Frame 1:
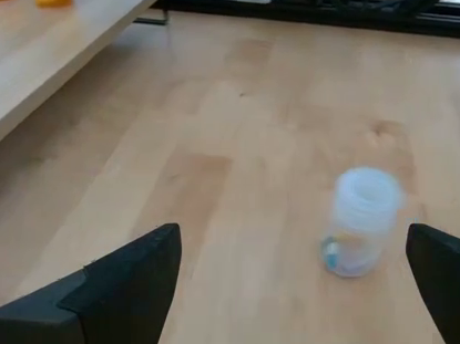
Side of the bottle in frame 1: right.
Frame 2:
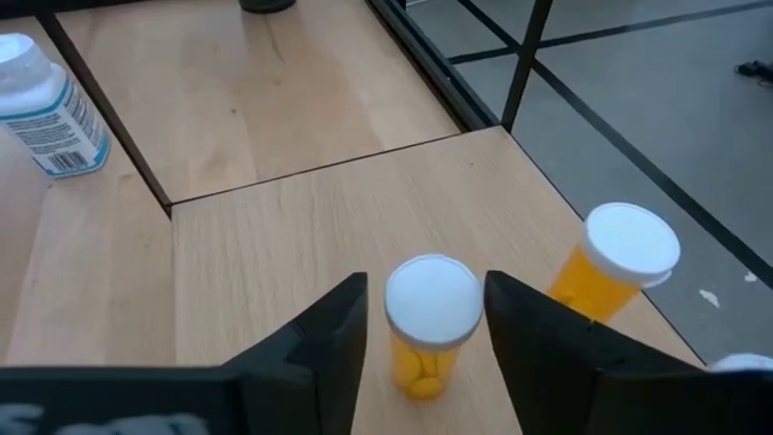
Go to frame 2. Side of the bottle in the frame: right.
